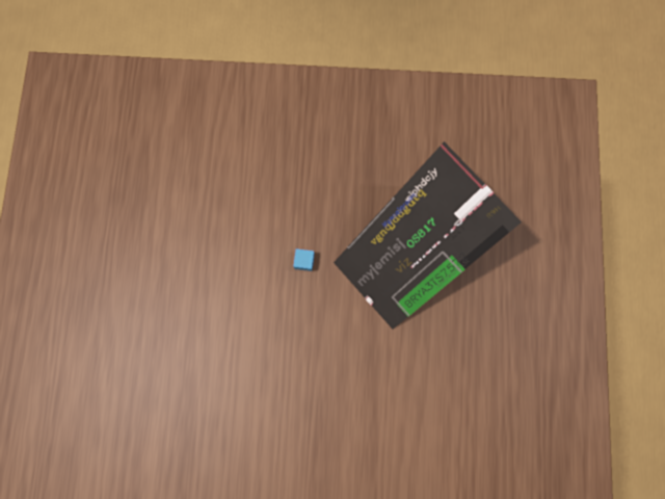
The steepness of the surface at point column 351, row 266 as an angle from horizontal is 47°.
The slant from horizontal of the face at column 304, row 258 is 0°.
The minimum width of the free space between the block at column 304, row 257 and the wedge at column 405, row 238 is 20 mm.
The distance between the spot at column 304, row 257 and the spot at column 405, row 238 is 106 mm.
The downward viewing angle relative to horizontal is 79°.
